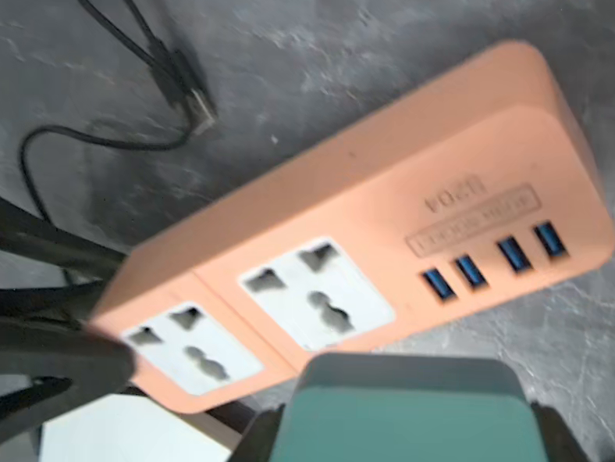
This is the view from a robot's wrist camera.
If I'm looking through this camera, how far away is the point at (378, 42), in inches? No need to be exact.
~6 in
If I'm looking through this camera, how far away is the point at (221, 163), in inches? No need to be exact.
~8 in
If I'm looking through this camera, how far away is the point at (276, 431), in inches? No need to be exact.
~4 in
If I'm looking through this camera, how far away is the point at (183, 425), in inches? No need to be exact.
~9 in
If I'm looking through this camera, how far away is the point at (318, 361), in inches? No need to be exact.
~4 in
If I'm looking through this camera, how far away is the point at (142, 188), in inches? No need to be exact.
~9 in
